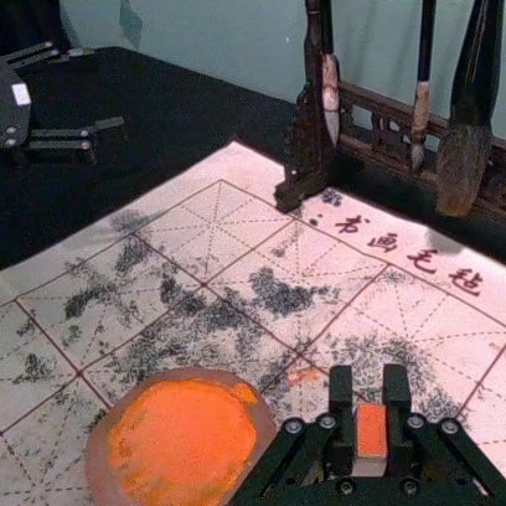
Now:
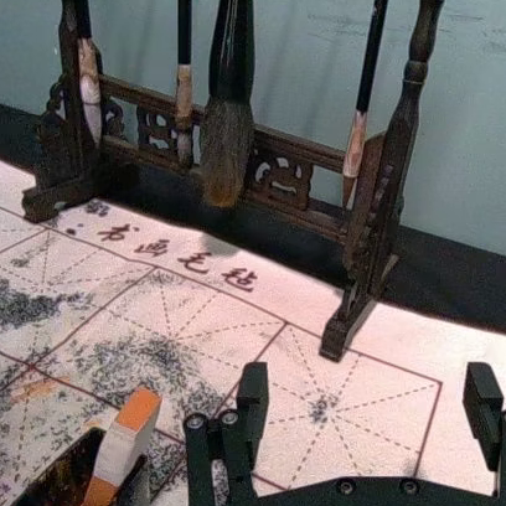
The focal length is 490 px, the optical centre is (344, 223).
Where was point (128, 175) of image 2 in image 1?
[355, 165]
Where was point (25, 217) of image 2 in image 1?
[276, 207]
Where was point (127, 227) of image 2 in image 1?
[359, 219]
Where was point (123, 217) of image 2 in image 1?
[354, 208]
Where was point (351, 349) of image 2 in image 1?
out of view
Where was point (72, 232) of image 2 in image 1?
[314, 223]
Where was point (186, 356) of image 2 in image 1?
[423, 360]
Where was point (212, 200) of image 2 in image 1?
[446, 209]
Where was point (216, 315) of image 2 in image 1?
[447, 320]
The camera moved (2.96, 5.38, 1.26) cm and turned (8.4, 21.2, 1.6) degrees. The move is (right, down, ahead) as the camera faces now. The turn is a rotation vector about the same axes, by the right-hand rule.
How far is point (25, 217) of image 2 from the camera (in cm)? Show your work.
Match in image 1: (276, 207)
Lens distortion: small
With the camera's turn undone = (276, 207) rotated by (-8.4, -21.2, -1.6) degrees = (70, 288)
Parallax in y = 288 - 217 = 71 px
Pixels from centre = 288 - 223 = 65 px
Depth = (focal length * move down - pixels from centre * move ahead) / parallax = (490 * 5.38 - 65 * 1.26) / 71 = (2636.2 - 81.9) / 71 = 2554.3 / 71 = 36.0 cm
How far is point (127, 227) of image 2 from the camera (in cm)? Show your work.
Match in image 1: (359, 219)
Lens distortion: small
With the camera's turn undone = (359, 219) rotated by (-8.4, -21.2, -1.6) degrees = (171, 296)
Parallax in y = 296 - 227 = 69 px
Pixels from centre = 296 - 223 = 73 px
Depth = (focal length * move down - pixels from centre * move ahead) / parallax = (490 * 5.38 - 73 * 1.26) / 69 = (2636.2 - 91.98) / 69 = 2544.22 / 69 = 36.9 cm
